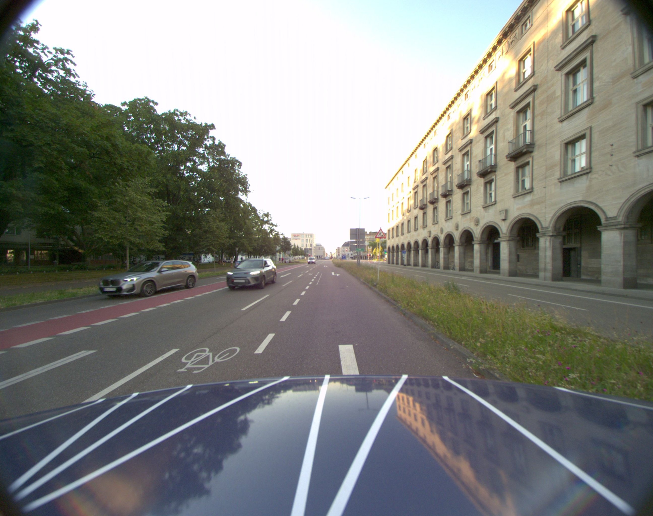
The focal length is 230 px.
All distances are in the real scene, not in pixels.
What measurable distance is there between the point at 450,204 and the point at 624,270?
1882 cm

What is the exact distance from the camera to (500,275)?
20.5 meters

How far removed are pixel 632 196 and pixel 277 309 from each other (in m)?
17.5

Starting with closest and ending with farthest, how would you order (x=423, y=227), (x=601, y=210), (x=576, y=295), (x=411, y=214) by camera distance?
(x=576, y=295), (x=601, y=210), (x=423, y=227), (x=411, y=214)

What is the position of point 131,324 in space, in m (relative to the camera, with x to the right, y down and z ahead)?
(-5.36, 1.73, 6.25)

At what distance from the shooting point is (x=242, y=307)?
26.9 feet

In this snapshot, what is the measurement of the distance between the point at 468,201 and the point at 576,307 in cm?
1980

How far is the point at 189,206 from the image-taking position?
76.0ft

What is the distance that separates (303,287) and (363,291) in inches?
149

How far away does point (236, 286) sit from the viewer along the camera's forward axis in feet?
37.0

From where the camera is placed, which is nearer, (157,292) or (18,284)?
(157,292)

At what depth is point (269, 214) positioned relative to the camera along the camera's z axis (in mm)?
60914

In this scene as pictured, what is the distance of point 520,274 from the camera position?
68.9 ft

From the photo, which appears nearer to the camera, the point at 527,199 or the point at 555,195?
the point at 555,195

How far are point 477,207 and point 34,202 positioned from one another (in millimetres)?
31081

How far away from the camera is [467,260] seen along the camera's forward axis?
30.3m

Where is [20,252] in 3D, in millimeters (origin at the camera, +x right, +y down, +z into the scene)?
(-54987, -1382, 41078)

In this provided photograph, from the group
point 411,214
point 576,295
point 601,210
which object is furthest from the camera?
point 411,214

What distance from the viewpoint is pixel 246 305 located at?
8418 mm

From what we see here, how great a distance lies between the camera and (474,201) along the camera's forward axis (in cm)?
2329

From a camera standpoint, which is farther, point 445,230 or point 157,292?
point 445,230

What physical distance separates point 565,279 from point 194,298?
78.0ft

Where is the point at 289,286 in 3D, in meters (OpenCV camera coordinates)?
(-2.33, 1.54, 13.82)
